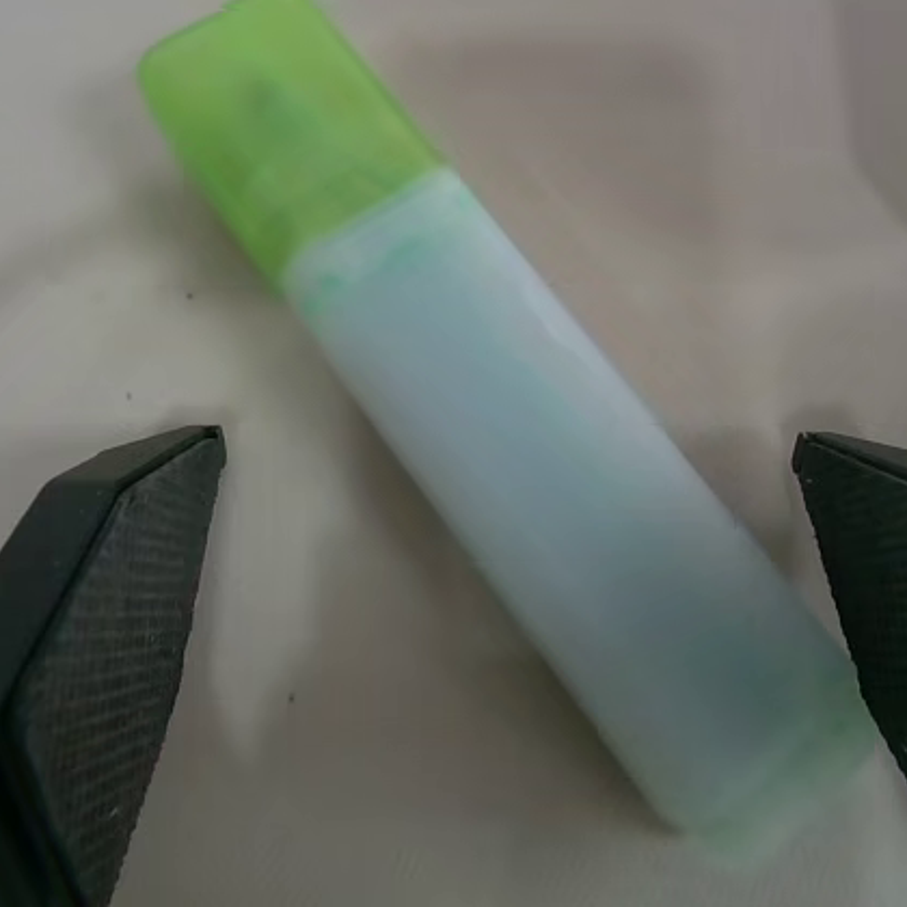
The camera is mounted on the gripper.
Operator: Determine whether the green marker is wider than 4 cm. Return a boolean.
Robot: False
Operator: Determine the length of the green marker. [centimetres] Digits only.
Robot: 11.2
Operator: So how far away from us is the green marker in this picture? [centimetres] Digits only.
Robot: 9.0
